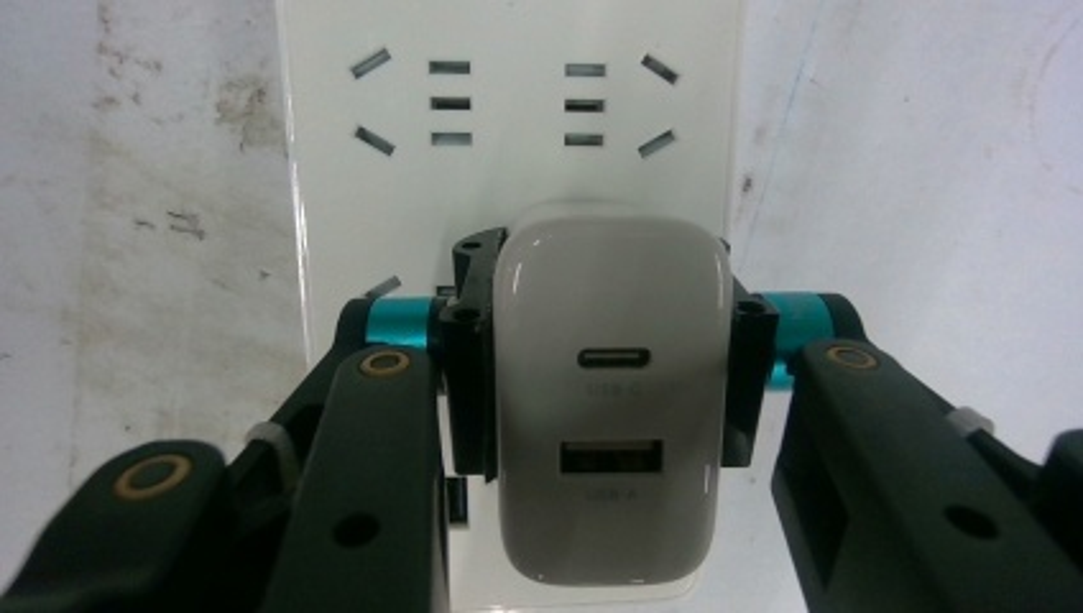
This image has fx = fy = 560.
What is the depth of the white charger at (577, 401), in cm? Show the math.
Actual size ≈ 3.2 cm
Edges: (496, 401), (724, 401)
Size in pixels = 724 - 496 = 228 px
Depth = focal length × actual size / size in pixels = 560 × 3.2 / 228 = 7.9 cm
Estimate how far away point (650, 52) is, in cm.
10.4
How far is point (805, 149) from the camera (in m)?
0.14
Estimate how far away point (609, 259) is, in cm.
7.4
